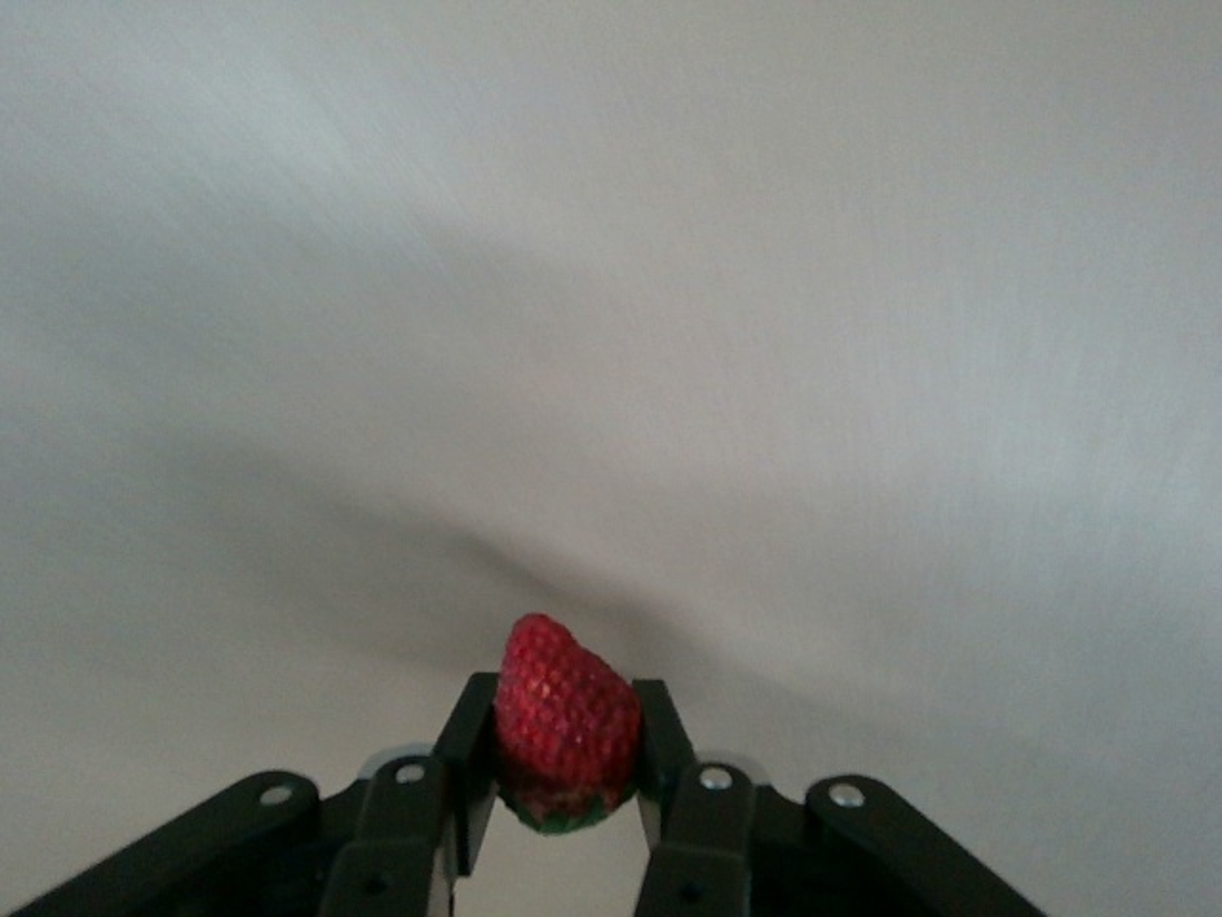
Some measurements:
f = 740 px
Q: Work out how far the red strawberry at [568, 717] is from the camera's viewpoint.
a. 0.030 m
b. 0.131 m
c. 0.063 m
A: b
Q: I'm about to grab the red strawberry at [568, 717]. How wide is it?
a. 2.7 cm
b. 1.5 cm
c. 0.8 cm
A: a
